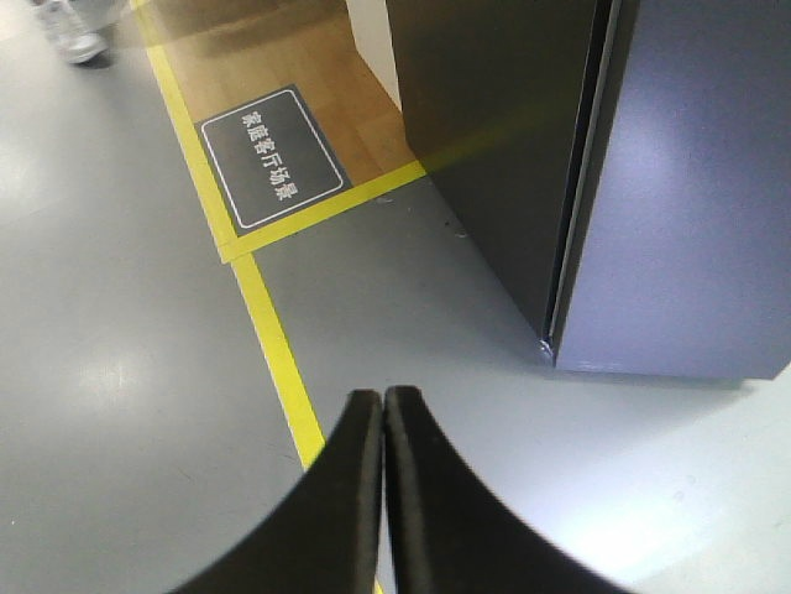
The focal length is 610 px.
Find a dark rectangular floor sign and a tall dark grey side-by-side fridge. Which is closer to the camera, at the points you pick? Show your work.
Dark rectangular floor sign: pixel (276, 166), depth ≈ 152.5 cm
Tall dark grey side-by-side fridge: pixel (602, 141), depth ≈ 64.3 cm
Depths: 64.3 < 152.5
Closer: tall dark grey side-by-side fridge
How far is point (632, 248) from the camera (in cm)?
79.0
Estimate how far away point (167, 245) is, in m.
1.455
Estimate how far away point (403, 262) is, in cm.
131.2
